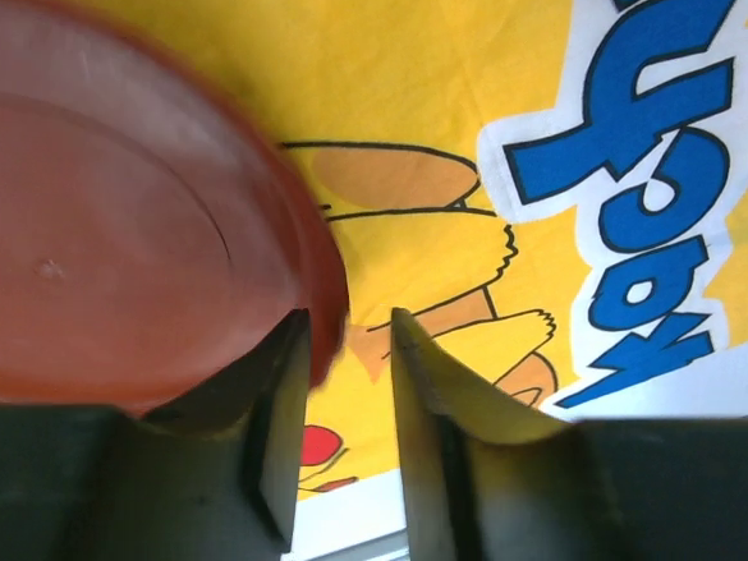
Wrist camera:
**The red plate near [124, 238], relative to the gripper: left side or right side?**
Left

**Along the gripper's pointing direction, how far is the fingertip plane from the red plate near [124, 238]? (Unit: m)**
Approx. 0.014 metres

